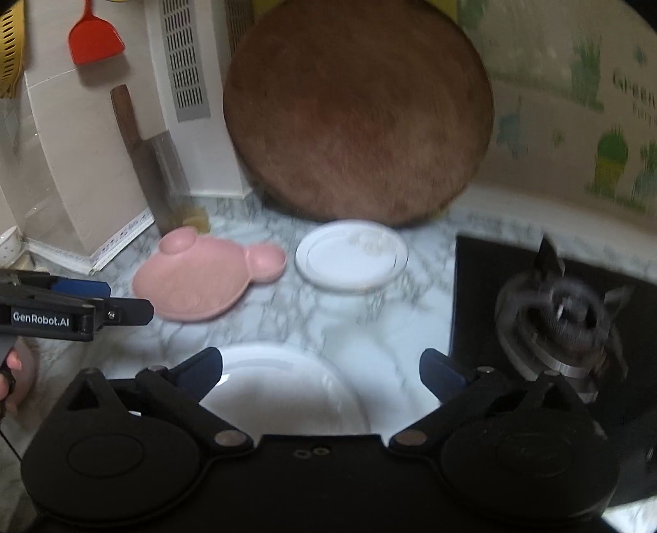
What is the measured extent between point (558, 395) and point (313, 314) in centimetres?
30.6

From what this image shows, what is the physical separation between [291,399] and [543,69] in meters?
0.587

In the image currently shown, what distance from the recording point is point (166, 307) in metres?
0.377

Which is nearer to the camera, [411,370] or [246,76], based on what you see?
[411,370]

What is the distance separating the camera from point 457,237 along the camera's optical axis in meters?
0.453

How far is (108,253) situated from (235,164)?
0.258 meters

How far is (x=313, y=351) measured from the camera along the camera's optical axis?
0.323 m

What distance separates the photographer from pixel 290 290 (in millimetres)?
398

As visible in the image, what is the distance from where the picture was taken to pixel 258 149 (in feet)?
1.414

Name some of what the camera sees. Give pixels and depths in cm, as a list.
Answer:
- white bowl [283,386]: 27.2 cm
- counter [288,316]: 36.2 cm

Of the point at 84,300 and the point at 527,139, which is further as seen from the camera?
the point at 527,139

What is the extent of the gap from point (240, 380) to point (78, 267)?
1.183 feet

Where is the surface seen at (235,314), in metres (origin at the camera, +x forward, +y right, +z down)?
(0.371, -0.108, 0.044)

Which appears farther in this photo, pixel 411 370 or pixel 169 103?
pixel 169 103

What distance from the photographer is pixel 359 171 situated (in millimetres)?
417

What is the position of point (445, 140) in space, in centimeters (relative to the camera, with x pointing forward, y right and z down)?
(34.5, 16.1, -18.0)

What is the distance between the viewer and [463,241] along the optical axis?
44.4cm

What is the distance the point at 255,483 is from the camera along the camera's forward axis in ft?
0.146
